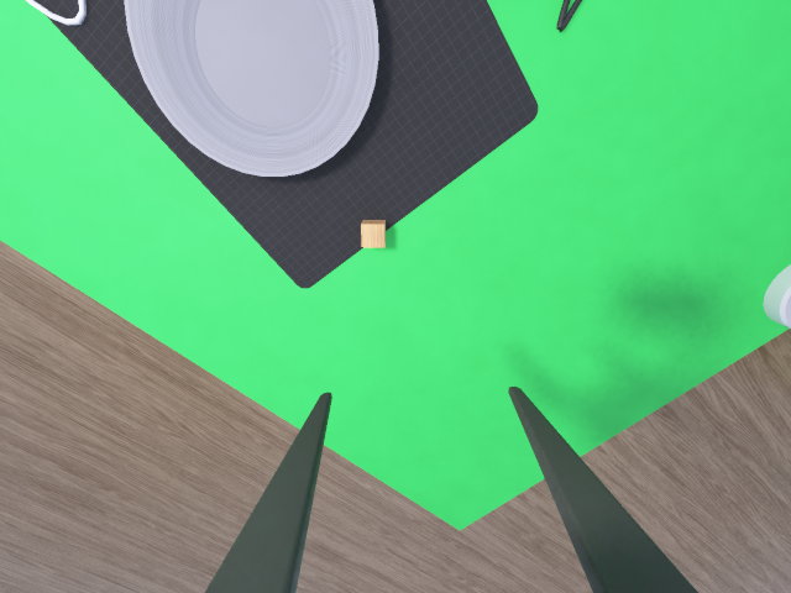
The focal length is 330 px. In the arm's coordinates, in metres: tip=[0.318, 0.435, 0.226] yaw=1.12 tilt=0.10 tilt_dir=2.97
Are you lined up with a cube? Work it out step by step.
Cube: at (373, 232)
Where the gripper would land: (406, 240)
Gap right in the picture ≈ -0.032 m
Gap up in the picture ≈ 0.014 m
Picture right, in the arm's axes = (cos(yaw), sin(yaw)) = (cos(1.12), sin(1.12)) = (0.436, 0.900)
Picture up, in the arm's axes = (-sin(yaw), cos(yaw)) = (-0.900, 0.436)
Move = gap right × picture right + gap up × picture up = -0.032 × (0.436, 0.900) + 0.014 × (-0.900, 0.436) = (-0.027, -0.023) m
Goal = tip + move = (0.318, 0.435) + (-0.027, -0.023) = (0.291, 0.412) m
Distance to move = √((-0.027)² + (-0.023)²) = 0.035 m
Lined up (within 0.02 m)? 0.035 ≥ 0.02, so no
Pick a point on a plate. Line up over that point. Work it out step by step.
Plate: at (258, 75)
Where the gripper would land: (406, 240)
Gap right in the picture ≈ -0.131 m
Gap up in the picture ≈ 0.153 m
Picture right, in the arm's axes = (cos(yaw), sin(yaw)) = (cos(1.12), sin(1.12)) = (0.436, 0.900)
Picture up, in the arm's axes = (-sin(yaw), cos(yaw)) = (-0.900, 0.436)
Move = gap right × picture right + gap up × picture up = -0.131 × (0.436, 0.900) + 0.153 × (-0.900, 0.436) = (-0.195, -0.051) m
Goal = tip + move = (0.318, 0.435) + (-0.195, -0.051) = (0.123, 0.384) m
Distance to move = √((-0.195)² + (-0.051)²) = 0.202 m
Already lined up (within 0.02 m)? 0.202 ≥ 0.02, so no
